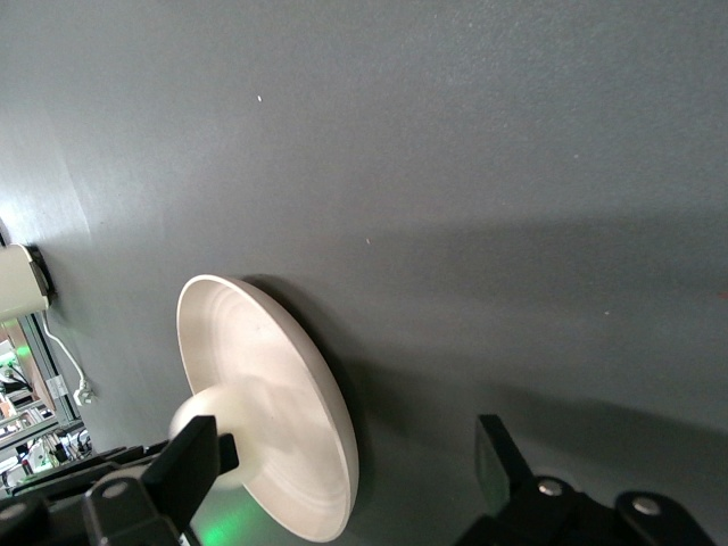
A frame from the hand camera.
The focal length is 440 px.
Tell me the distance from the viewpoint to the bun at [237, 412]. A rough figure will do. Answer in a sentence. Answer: The bun at [237, 412] lies at roughly 0.34 m from the camera.
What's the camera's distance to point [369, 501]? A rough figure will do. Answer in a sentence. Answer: Relative to the camera, point [369, 501] sits at a depth of 0.29 m.
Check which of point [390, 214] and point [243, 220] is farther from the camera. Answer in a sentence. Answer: Of the pair point [390, 214] and point [243, 220], the one farther out is point [243, 220].
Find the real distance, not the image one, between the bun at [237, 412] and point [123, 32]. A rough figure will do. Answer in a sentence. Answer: The bun at [237, 412] and point [123, 32] are 0.29 m apart.
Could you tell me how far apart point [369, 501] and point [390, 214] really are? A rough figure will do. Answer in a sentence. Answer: A straight line from point [369, 501] to point [390, 214] would be 0.20 m long.
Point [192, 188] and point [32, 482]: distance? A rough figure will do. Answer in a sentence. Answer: The 3D distance between point [192, 188] and point [32, 482] comes to 0.22 m.
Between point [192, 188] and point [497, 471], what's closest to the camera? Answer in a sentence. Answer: Comparing how far point [192, 188] and point [497, 471] are from the camera, the nearer is point [497, 471].
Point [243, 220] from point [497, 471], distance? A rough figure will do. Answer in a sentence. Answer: As the crow flies, point [243, 220] to point [497, 471] is 0.22 m.
